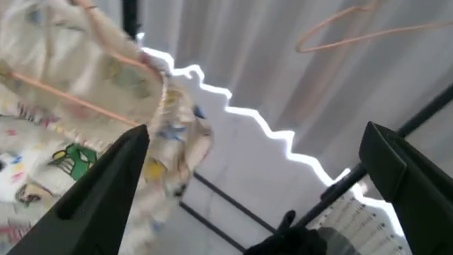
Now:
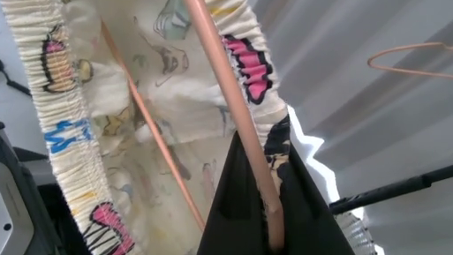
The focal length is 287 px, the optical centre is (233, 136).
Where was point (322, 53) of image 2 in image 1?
[252, 56]
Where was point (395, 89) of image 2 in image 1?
[331, 64]
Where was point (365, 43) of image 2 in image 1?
[286, 33]
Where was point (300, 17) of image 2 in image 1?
[218, 31]
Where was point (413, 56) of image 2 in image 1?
[334, 28]
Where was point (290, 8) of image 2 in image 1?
[205, 26]
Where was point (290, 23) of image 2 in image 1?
[211, 40]
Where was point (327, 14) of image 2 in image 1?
[241, 20]
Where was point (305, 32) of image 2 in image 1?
[228, 43]
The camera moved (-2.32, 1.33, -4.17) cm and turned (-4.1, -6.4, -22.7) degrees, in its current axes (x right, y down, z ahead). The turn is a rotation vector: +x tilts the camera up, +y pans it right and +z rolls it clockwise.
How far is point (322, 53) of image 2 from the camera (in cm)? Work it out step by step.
Match in image 1: (252, 56)
Lens distortion: small
Corrected for the turn = (252, 56) rotated by (4.1, 6.4, 22.7) degrees = (320, 53)
Shift in x = 320 − 322 = -2 px, too small to triangulate
Depth ≈ 120.1 cm
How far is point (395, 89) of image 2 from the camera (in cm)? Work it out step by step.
Match in image 1: (331, 64)
Lens distortion: small
Corrected for the turn = (331, 64) rotated by (4.1, 6.4, 22.7) degrees = (396, 91)
Shift in y = 91 − 89 = 2 px, too small to triangulate
Depth ≈ 97.2 cm
